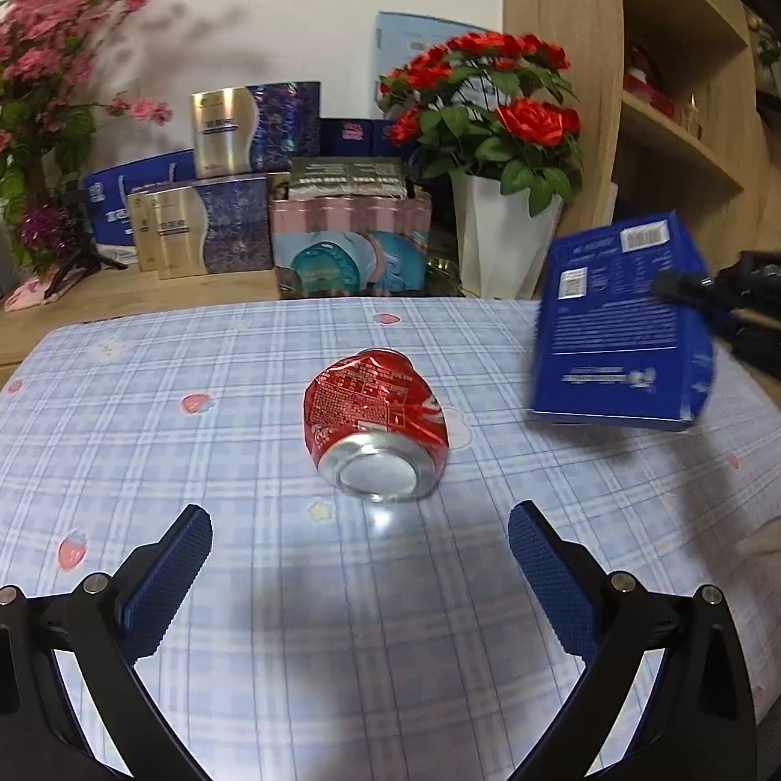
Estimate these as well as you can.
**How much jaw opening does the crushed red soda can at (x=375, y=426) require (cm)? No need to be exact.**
around 8cm

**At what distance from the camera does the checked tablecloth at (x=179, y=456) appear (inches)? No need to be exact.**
around 10in

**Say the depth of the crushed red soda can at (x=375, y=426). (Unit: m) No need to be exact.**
around 0.20m

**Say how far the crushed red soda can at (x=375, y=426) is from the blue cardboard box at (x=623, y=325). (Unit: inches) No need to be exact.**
around 7in

